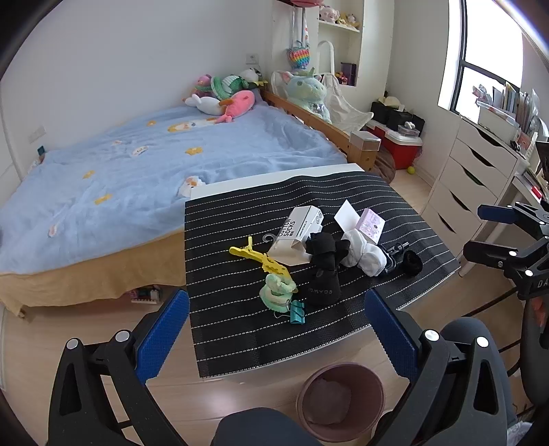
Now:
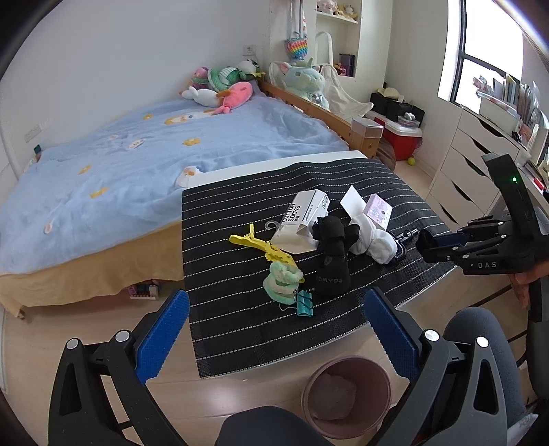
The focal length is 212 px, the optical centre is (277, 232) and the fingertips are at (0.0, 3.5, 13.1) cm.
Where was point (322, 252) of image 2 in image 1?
[315, 264]
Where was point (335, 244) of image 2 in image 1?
[326, 259]
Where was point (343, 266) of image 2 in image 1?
[334, 279]
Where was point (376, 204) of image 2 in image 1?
[369, 219]
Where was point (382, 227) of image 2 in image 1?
[373, 241]
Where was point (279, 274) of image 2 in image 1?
[273, 285]
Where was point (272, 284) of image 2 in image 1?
[268, 294]
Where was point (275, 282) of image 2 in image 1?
[270, 292]
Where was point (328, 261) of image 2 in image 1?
[320, 274]
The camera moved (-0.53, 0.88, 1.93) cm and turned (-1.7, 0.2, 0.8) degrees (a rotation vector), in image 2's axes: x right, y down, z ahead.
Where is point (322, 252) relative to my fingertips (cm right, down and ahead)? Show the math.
Same point in image 1: (315, 264)
Lens distortion: small
Without the rotation = (315, 264) rotated by (1.7, -0.2, -0.8) degrees = (314, 257)
Disparity in x = 314 - 322 = -8 px, too small to triangulate
Depth by eye ≈ 25.9 cm
Right of the camera = (x - centre x) × depth / focal length = (322 - 277) × 25.9 / 212 = 5.5 cm
Down from the camera = (y - centre y) × depth / focal length = (252 - 232) × 25.9 / 212 = 2.4 cm
Offset = (right, down, depth) - fingertips = (5.5, 2.4, 25.9) - (0.0, 3.5, 13.1) = (5.5, -1.1, 12.8) cm
Between the fingers? no
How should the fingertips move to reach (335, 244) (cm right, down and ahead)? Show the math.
Same point in image 1: (326, 259)
Lens distortion: small
Without the rotation = (326, 259) rotated by (1.7, -0.2, -0.8) degrees = (325, 252)
Disparity in x = 325 - 335 = -10 px
Pixels from centre = 325 - 277 = 48 px
Depth = (focal length × move right - pixels from centre × move ahead) / disparity = (212 × (-0.53) - 48 × 1.93) / (-10) = (-112.36 - 92.64) / (-10) = -205 / (-10) = 20.5 cm
Right of the camera ≈ 5.8 cm
Down from the camera ≈ 1.2 cm
Offset = (right, down, depth) - fingertips = (5.8, 1.2, 20.5) - (0.0, 3.5, 13.1) = (5.8, -2.3, 7.4) cm
Between the fingers? no
